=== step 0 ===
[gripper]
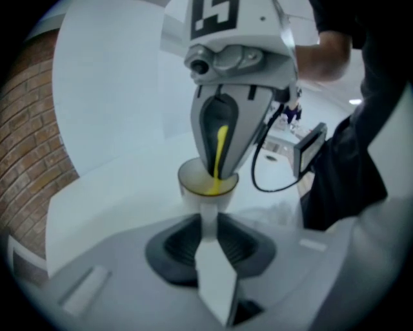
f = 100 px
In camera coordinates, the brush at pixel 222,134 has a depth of 11.3 centimeters.
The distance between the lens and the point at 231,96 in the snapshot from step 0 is 9.6 centimeters.
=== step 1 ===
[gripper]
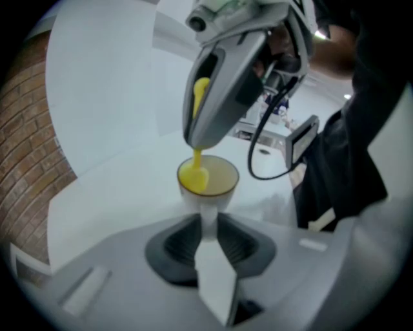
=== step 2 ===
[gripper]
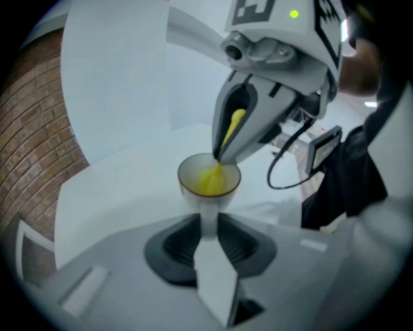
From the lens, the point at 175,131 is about 50.0 centimeters away.
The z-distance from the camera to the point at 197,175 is 14.7 centimeters.
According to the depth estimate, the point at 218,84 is 85.5 centimeters from the camera.
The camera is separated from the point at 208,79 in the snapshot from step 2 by 72.9 centimeters.
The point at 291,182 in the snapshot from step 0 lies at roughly 25.8 centimeters from the camera.
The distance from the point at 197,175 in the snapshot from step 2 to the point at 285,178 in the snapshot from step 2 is 27.6 centimeters.
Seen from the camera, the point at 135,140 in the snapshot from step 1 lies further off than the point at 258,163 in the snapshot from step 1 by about 5.0 centimeters.
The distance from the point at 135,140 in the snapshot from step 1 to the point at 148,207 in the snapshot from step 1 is 35.4 centimeters.
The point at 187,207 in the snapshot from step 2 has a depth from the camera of 17.3 centimeters.
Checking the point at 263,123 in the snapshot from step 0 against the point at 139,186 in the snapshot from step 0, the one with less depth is the point at 263,123 in the snapshot from step 0.
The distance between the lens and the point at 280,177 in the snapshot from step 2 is 25.4 centimeters.
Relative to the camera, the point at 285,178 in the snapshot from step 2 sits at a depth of 25.0 centimeters.
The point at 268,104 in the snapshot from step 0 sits 7.4 centimeters from the camera.
